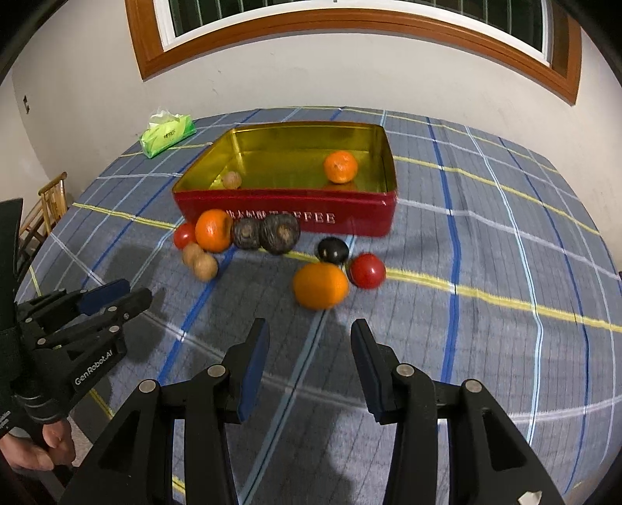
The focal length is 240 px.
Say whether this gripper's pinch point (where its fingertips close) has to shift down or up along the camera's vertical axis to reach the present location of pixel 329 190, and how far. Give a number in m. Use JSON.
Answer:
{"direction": "up", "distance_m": 0.097}

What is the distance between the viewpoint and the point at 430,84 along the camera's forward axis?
45.4 centimetres

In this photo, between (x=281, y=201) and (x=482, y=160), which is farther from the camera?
(x=482, y=160)

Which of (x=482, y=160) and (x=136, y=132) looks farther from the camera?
(x=136, y=132)

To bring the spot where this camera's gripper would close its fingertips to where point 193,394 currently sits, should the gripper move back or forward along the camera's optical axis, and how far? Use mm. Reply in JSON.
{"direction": "back", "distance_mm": 68}

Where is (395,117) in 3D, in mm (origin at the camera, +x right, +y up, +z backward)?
(192, 327, -437)

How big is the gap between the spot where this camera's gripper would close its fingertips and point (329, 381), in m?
0.050

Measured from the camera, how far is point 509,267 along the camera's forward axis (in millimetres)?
188

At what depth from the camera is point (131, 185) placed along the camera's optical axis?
363 mm

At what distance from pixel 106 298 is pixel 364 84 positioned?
2.377 feet

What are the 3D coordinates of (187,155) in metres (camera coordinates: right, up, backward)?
(-0.242, 0.214, -0.395)

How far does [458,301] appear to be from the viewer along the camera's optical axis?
0.173 m

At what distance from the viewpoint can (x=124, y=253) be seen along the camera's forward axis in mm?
244

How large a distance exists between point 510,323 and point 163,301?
0.322 metres

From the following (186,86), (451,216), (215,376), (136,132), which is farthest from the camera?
(136,132)

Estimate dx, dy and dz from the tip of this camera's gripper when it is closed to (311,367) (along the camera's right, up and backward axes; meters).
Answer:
(0.000, -0.036, -0.028)

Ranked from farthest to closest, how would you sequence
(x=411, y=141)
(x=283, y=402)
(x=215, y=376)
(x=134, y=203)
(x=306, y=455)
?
(x=411, y=141), (x=134, y=203), (x=283, y=402), (x=306, y=455), (x=215, y=376)

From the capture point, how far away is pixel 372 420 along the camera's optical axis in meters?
0.130

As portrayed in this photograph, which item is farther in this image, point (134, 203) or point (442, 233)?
point (134, 203)

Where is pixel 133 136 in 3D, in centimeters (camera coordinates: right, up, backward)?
(-84.7, 61.1, -79.0)

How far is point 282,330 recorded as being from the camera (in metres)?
0.175

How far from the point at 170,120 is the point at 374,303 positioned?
0.578 metres

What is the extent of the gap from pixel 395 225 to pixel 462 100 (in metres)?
0.587

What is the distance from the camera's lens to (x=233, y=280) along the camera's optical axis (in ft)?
0.674

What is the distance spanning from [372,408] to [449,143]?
471 millimetres

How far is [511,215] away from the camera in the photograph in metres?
0.234

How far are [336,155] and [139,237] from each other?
274mm
